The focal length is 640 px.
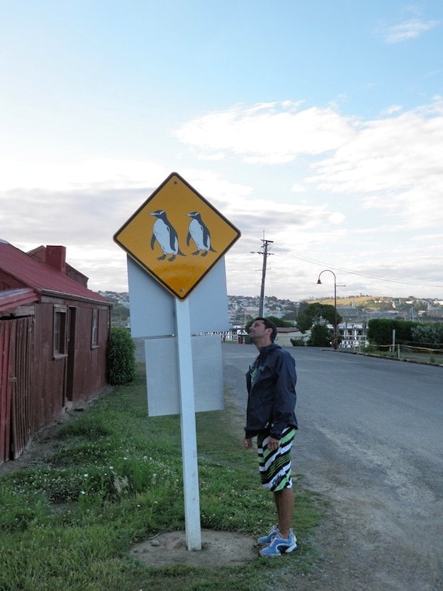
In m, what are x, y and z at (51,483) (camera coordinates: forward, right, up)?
(6.71, -1.78, -1.96)

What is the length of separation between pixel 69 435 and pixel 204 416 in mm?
3257

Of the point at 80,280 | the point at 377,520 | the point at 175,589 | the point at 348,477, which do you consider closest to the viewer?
the point at 175,589

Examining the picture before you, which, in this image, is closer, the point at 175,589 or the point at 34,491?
the point at 175,589

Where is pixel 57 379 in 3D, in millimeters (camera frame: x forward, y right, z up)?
(12547, -3200, -1639)

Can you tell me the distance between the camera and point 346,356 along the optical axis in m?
41.5

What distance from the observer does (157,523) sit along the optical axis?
17.4 ft

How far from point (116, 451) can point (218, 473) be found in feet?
4.84

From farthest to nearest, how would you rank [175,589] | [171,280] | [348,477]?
[348,477] → [171,280] → [175,589]

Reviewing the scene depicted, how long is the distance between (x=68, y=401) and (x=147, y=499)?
8370 mm

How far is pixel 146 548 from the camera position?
4.79 metres

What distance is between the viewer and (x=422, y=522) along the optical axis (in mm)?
5891

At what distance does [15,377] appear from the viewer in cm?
909

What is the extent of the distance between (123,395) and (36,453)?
727 centimetres

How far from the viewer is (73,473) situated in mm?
6988

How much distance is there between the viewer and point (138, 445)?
27.9 ft

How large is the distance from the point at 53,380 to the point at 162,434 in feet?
10.2

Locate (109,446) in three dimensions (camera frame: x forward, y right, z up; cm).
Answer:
(832, -145, -195)

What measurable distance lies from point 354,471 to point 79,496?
11.7ft

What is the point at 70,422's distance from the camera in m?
11.5

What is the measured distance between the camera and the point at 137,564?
4418 millimetres

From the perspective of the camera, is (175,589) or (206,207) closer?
(175,589)
